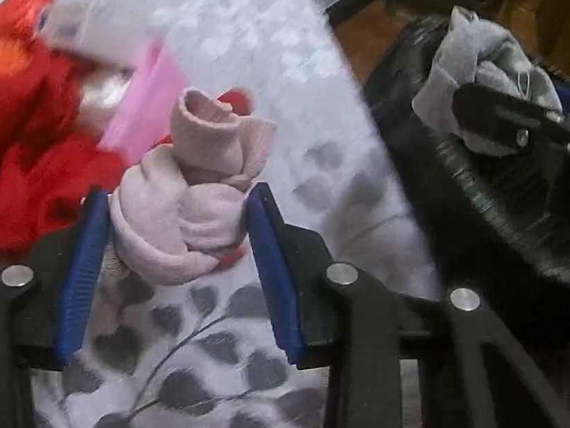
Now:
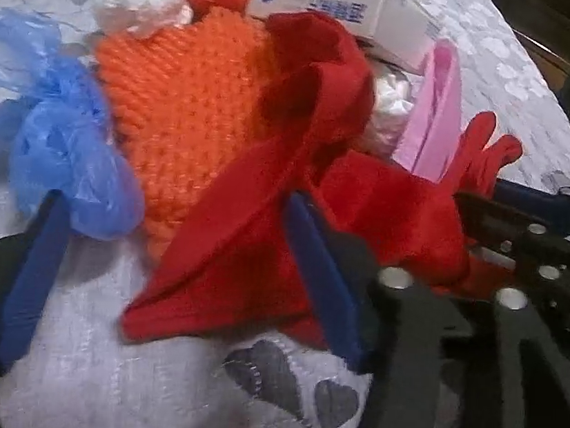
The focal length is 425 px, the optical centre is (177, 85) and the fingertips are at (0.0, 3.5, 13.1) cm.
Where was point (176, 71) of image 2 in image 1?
out of view
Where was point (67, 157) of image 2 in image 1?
out of view
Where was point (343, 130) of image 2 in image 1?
[35, 120]
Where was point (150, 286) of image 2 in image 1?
out of view
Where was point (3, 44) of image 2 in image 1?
out of view
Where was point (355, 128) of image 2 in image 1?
[49, 122]
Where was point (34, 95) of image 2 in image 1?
out of view
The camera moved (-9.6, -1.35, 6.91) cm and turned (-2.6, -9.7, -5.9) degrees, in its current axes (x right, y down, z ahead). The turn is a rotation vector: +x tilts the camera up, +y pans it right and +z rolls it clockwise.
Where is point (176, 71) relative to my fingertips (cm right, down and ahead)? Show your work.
In image 1: out of view, so can't triangulate
Depth by eye ≈ 21.7 cm
Right of the camera = (x − centre x) × depth ÷ focal length = (176 − 177) × 21.7 ÷ 425 = -0.1 cm
Down from the camera = (y − centre y) × depth ÷ focal length = (71 − 85) × 21.7 ÷ 425 = -0.7 cm
From the fingertips = (right, down, depth) − fingertips = (-0.1, -0.7, 21.7) − (0.0, 3.5, 13.1) = (-0.1, -4.2, 8.6) cm
Between the fingers? no
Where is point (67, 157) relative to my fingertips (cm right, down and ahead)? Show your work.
In image 1: out of view, so can't triangulate
Depth by eye ≈ 12.9 cm
Right of the camera ≈ -3.5 cm
Down from the camera ≈ 2.3 cm
From the fingertips = (right, down, depth) − fingertips = (-3.5, 2.3, 12.9) − (0.0, 3.5, 13.1) = (-3.5, -1.2, -0.2) cm
Between the fingers? maybe
